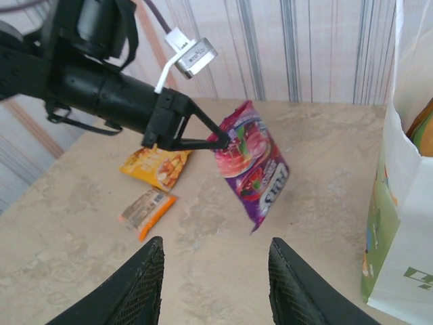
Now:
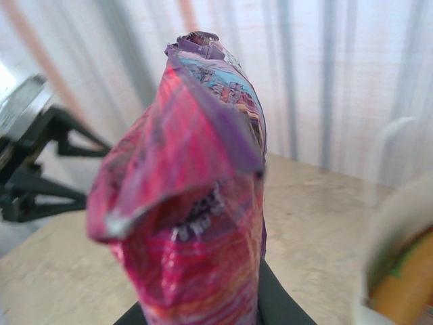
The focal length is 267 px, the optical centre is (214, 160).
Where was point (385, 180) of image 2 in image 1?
[359, 97]
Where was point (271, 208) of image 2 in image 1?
hidden
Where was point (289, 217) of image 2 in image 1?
hidden
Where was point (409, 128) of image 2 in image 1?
[380, 29]
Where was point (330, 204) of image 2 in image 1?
[309, 133]
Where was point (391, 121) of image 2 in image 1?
[360, 25]
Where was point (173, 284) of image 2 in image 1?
moved
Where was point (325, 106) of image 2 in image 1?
[287, 25]
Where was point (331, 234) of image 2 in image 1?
[316, 160]
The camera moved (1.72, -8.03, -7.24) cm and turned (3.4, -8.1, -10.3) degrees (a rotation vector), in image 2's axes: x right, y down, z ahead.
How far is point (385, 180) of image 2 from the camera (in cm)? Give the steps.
Match in image 1: (359, 97)
Lens distortion: small
With the camera's turn undone = (359, 97) rotated by (-3.4, 8.1, 10.3) degrees = (419, 141)
Disparity in y = 141 - 180 = -39 px
Pixels from centre = 141 - 160 = -19 px
Depth = (focal length * move down - pixels from centre * move ahead) / disparity = (267 * (-8.03) - (-19) * (-7.24)) / (-39) = (-2144.01 - 137.56) / (-39) = -2281.57 / (-39) = 58.5 cm
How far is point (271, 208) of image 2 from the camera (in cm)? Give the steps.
Match in image 1: hidden, so can't triangulate
Estimated depth ≈ 62.1 cm
